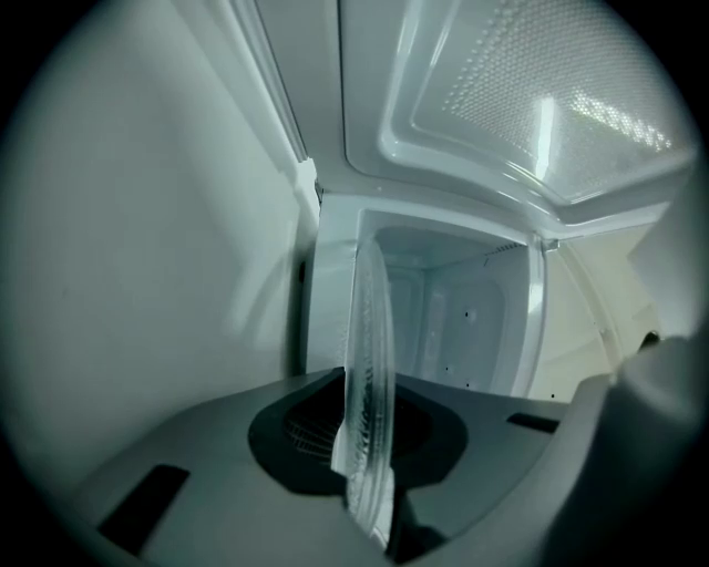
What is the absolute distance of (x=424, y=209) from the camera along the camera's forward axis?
0.12 metres

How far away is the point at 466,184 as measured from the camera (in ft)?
0.26

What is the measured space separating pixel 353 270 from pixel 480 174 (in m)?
0.10

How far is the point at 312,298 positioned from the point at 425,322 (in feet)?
1.07

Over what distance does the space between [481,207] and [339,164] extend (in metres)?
0.10

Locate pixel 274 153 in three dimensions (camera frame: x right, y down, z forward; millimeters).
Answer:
(-41, -67, 68)

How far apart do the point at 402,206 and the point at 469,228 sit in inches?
2.45

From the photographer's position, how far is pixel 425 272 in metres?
0.37

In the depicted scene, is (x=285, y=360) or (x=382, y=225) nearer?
(x=285, y=360)

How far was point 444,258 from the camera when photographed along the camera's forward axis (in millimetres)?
270

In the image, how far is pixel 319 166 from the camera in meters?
0.08

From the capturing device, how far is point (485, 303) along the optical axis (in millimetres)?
196

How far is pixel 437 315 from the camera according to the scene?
339mm

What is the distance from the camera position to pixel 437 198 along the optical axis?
102 millimetres

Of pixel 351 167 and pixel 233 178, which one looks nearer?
pixel 233 178

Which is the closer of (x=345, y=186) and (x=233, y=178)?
(x=233, y=178)

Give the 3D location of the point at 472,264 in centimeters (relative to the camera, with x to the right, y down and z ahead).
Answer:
(17.7, -3.0, 22.1)

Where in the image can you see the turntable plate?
(368, 378)
